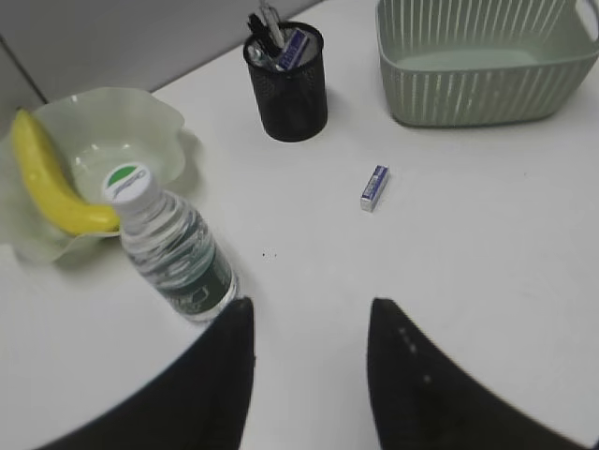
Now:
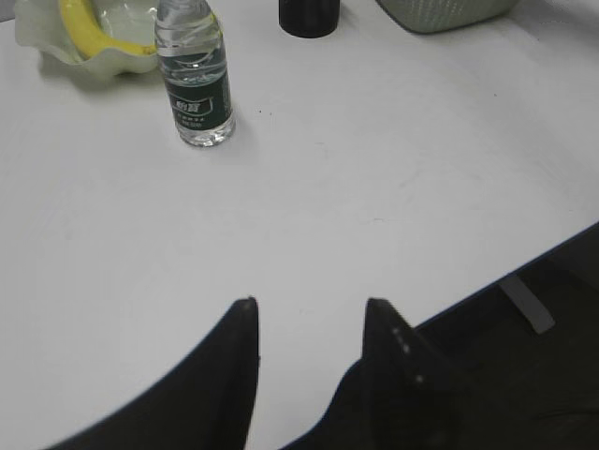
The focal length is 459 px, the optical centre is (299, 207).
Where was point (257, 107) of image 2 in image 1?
[259, 249]
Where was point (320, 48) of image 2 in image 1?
[314, 152]
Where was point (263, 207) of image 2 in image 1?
[288, 394]
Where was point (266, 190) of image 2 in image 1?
[287, 368]
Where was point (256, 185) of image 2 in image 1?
[275, 362]
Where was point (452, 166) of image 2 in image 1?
[495, 290]
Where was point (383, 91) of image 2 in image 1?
[395, 198]
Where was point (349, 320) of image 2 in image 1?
out of view
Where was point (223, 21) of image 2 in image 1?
[203, 138]
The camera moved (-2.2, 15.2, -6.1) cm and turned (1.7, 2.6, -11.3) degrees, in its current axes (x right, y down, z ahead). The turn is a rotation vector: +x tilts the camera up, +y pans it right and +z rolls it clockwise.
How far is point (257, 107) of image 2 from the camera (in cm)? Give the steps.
Same point in image 1: (259, 249)
Lens distortion: small
Corrected for the turn = (259, 249) rotated by (-1.7, -2.6, 11.3) degrees = (229, 252)
Parallax in y = 252 − 107 = 145 px
Pixels from centre = 252 − 207 = 45 px
Depth = (focal length × move down − pixels from centre × move ahead) ÷ parallax = (459 × 15.2 − 45 × (-6.1)) ÷ 145 = (6976.8 − (-274.5)) ÷ 145 = 7251.3 ÷ 145 = 50.0 cm
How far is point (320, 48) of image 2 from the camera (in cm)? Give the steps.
Same point in image 1: (314, 152)
Lens distortion: small
Corrected for the turn = (314, 152) rotated by (-1.7, -2.6, 11.3) degrees = (302, 168)
Parallax in y = 168 − 48 = 120 px
Pixels from centre = 168 − 207 = -39 px
Depth = (focal length × move down − pixels from centre × move ahead) ÷ parallax = (459 × 15.2 − (-39) × (-6.1)) ÷ 120 = (6976.8 − 237.9) ÷ 120 = 6738.9 ÷ 120 = 56.2 cm
